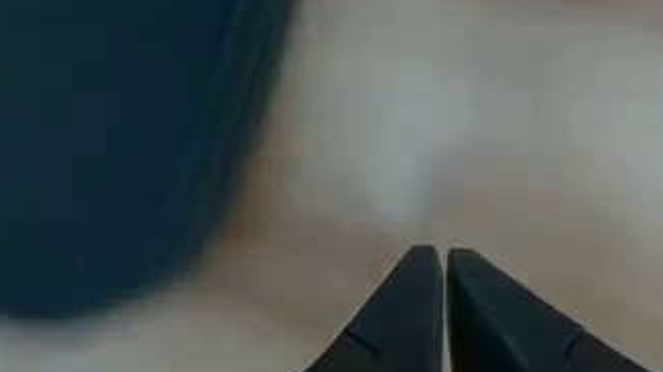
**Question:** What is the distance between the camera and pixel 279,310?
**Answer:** 14.7 centimetres

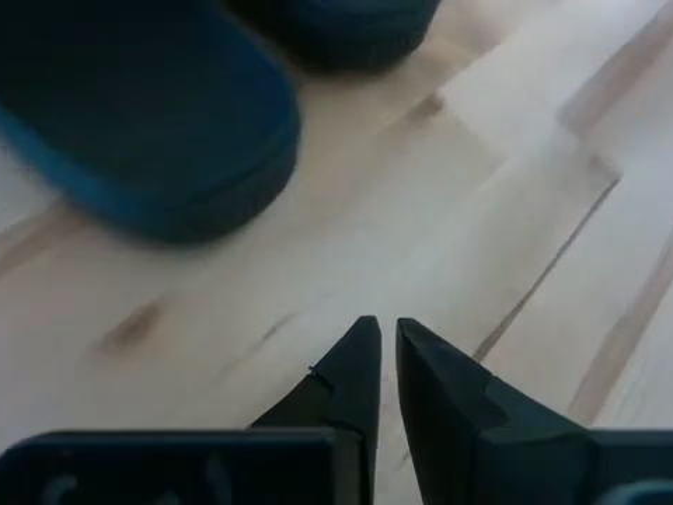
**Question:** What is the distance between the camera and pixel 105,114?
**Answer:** 14.6 centimetres

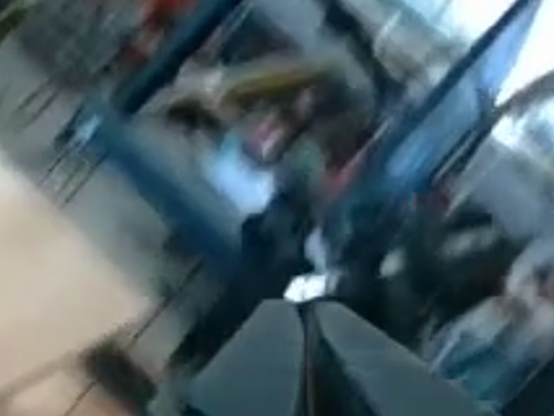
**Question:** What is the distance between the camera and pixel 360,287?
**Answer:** 65.3 centimetres

